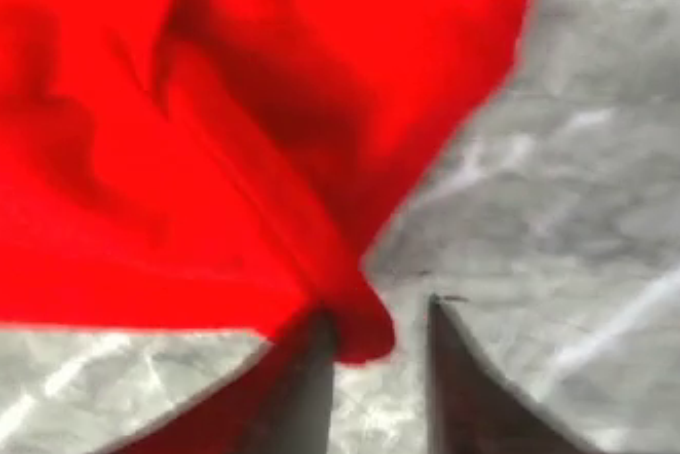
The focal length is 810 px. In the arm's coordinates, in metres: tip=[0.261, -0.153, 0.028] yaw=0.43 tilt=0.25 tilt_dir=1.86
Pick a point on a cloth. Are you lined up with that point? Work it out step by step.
Cloth: pixel (118, 17)
Spot straight below the gripper: (377, 280)
Error right in the picture ≈ -0.041 m
Error up in the picture ≈ 0.052 m
Picture right, in the arm's axes = (cos(yaw), sin(yaw)) = (cos(0.43), sin(0.43)) = (0.909, 0.417)
Picture up, in the arm's axes = (-sin(yaw), cos(yaw)) = (-0.417, 0.909)
Move = error right × picture right + error up × picture up = -0.041 × (0.909, 0.417) + 0.052 × (-0.417, 0.909) = (-0.059, 0.030) m
New position = tip + move = (0.261, -0.153) + (-0.059, 0.030) = (0.202, -0.123) m
Length of the move = √((-0.059)² + 0.030²) = 0.066 m
Lined up (within 0.02 m)? 0.066 ≥ 0.02, so no
